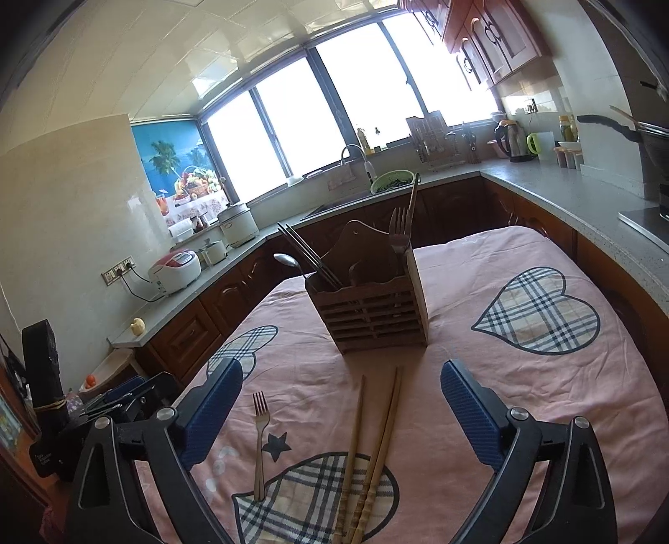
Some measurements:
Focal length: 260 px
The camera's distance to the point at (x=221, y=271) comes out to 1.32 m.
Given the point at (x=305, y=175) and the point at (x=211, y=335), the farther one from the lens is the point at (x=305, y=175).
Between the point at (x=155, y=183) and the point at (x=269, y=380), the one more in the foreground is the point at (x=269, y=380).
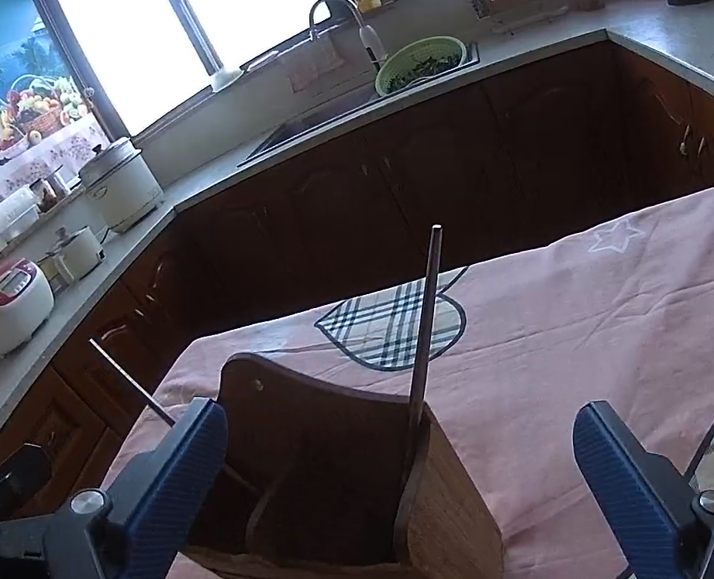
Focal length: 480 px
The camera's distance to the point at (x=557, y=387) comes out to 0.32 m.
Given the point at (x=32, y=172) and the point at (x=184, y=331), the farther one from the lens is the point at (x=32, y=172).
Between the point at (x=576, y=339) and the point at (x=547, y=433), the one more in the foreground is the point at (x=547, y=433).
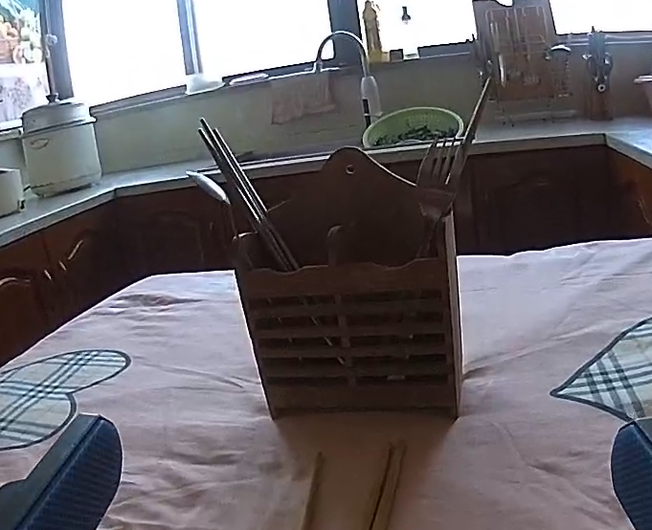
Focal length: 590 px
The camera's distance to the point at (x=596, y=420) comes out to 0.35 m.
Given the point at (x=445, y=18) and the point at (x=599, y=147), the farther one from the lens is the point at (x=445, y=18).
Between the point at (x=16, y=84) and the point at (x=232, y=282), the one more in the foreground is the point at (x=232, y=282).
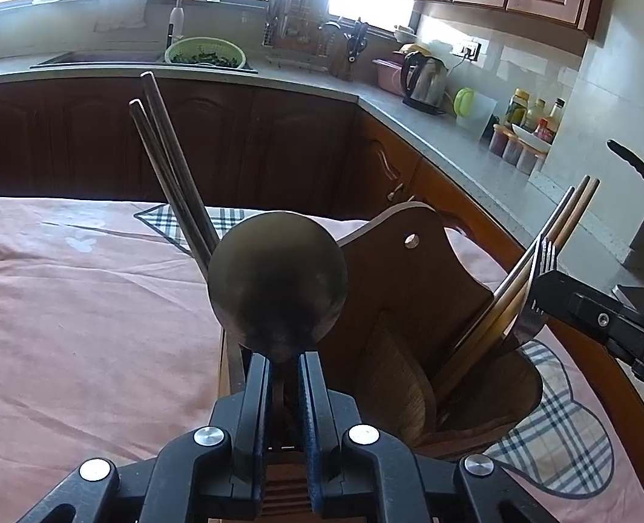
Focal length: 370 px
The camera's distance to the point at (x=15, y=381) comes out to 0.20 m.
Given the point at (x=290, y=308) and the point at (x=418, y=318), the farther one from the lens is the point at (x=418, y=318).
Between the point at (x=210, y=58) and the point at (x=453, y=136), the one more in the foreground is the point at (x=453, y=136).
